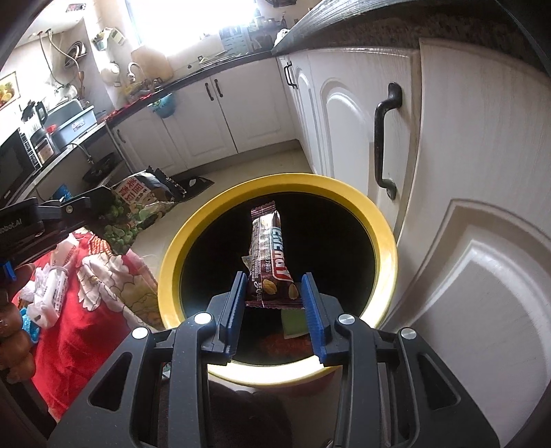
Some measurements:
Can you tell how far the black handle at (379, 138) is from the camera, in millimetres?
161

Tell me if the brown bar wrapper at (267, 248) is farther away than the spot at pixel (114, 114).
No.

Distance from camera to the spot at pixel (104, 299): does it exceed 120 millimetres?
Yes.

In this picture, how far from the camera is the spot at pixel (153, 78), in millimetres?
1246

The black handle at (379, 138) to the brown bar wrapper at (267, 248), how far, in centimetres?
14.0

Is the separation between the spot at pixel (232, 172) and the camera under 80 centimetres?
No.

